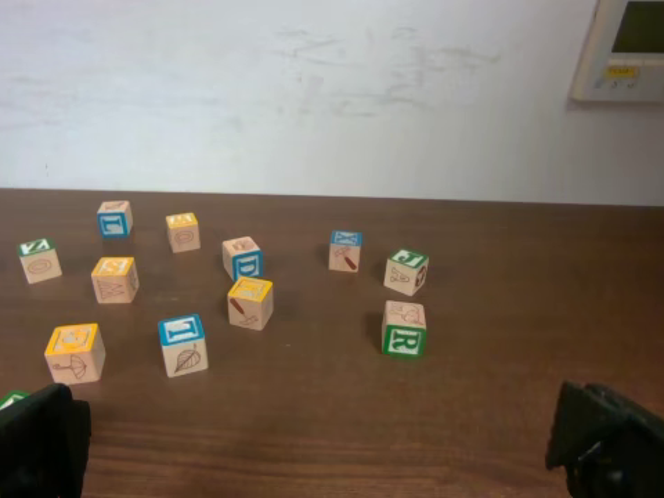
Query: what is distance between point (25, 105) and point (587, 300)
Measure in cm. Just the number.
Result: 69.0
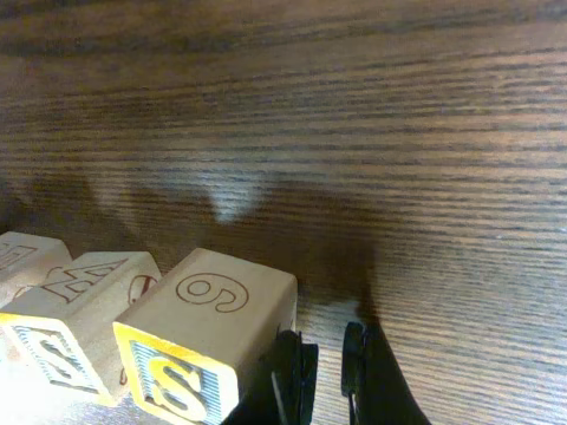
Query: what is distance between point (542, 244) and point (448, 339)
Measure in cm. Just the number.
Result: 3.1
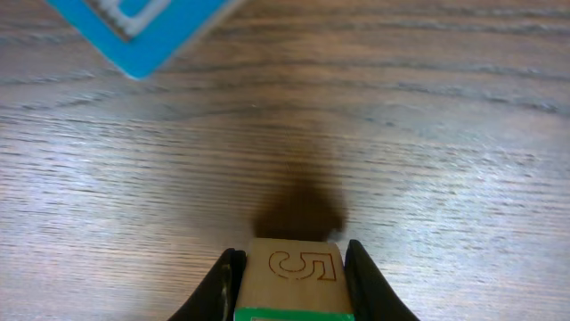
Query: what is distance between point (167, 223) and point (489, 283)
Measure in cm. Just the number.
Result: 12.4
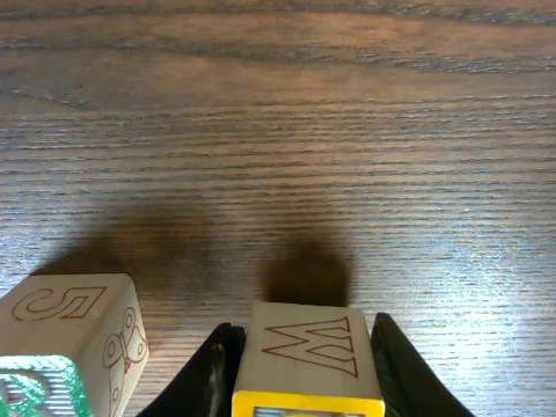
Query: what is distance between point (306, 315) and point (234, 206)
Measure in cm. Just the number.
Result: 3.3
